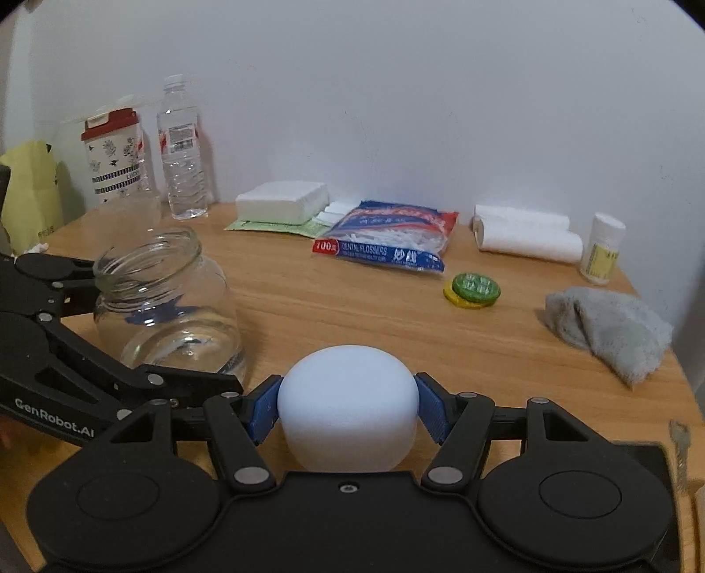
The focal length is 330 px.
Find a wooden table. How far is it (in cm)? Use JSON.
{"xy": [352, 308], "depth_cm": 24.0}
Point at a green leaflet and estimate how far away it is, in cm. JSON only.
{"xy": [273, 226], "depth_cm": 36.8}
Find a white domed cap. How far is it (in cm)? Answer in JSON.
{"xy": [348, 405], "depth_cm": 11.1}
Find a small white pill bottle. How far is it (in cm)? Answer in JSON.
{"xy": [603, 249], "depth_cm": 25.2}
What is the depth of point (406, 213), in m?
0.330
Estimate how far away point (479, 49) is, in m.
0.261
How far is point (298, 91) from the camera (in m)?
0.351
